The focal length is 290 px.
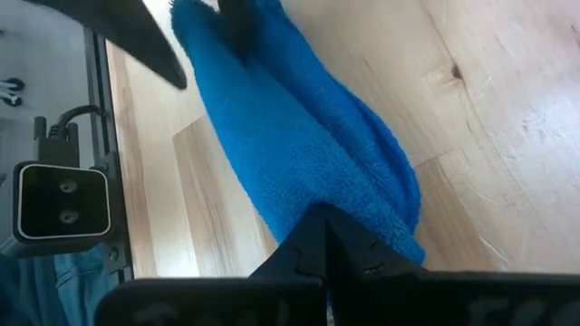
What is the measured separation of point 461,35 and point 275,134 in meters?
0.077

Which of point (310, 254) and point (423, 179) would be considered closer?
point (310, 254)

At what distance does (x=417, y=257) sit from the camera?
0.310ft

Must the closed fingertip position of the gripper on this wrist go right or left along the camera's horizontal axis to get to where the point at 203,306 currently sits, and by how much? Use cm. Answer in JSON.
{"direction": "left", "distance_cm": 2.1}

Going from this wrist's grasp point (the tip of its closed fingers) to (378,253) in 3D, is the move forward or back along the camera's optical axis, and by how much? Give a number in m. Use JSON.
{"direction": "back", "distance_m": 0.041}

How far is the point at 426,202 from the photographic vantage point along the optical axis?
4.12 inches

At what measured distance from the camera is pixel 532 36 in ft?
0.316

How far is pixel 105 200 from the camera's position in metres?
0.181

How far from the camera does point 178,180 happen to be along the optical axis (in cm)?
16.7

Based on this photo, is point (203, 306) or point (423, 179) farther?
point (423, 179)

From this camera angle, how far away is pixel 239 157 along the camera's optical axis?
4.43 inches

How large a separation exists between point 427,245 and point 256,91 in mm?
86

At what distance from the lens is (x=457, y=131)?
10.3cm

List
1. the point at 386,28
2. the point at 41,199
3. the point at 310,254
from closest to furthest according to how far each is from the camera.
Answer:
the point at 310,254, the point at 386,28, the point at 41,199

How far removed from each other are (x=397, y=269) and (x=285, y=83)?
8.7 centimetres

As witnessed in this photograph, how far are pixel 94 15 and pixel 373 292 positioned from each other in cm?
12.7

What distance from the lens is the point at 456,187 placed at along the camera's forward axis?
0.101m

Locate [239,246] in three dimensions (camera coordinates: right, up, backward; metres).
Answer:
(-0.025, -0.039, -0.140)

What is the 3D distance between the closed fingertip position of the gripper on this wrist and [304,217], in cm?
1.9

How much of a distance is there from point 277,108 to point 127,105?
141mm

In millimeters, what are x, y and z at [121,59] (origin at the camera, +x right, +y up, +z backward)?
(-125, 77, -214)

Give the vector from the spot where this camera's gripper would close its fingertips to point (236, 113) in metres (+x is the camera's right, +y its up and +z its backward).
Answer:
(-0.033, 0.039, -0.007)

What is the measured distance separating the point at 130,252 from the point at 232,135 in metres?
0.119

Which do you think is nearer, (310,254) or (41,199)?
(310,254)

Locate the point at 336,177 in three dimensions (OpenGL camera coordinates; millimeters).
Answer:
(15, -4, -100)

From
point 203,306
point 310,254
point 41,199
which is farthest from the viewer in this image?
point 41,199

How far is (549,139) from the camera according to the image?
0.297 ft
